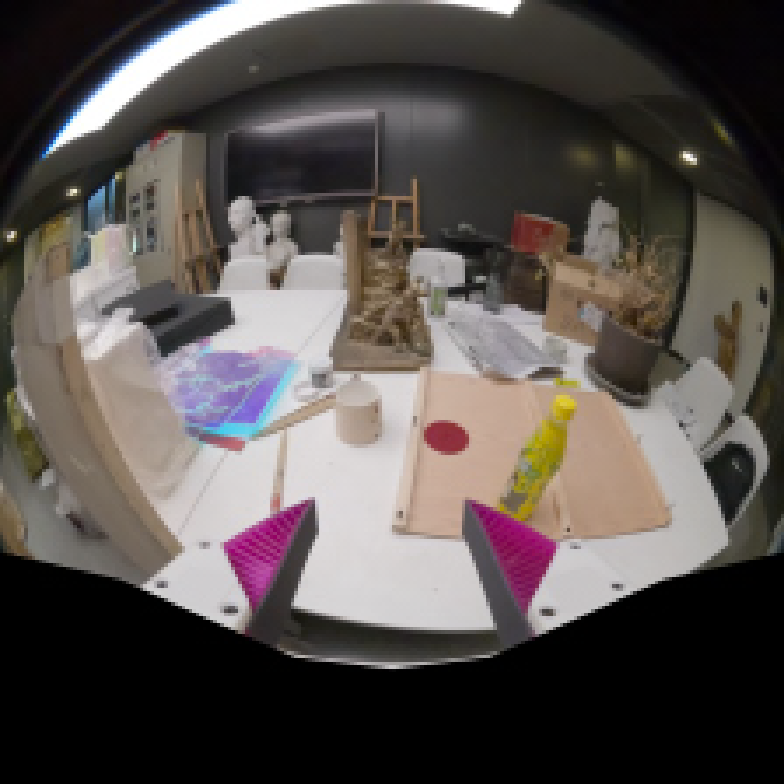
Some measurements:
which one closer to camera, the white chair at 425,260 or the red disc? the red disc
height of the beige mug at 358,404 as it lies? 9.2 centimeters
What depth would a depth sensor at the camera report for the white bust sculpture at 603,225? 173.9 centimeters
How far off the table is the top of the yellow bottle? 22.4 centimeters
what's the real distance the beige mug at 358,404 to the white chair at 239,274 178.5 centimeters
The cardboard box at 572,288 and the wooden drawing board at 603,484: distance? 77.4 centimeters
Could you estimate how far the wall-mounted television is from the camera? 197.6 centimeters
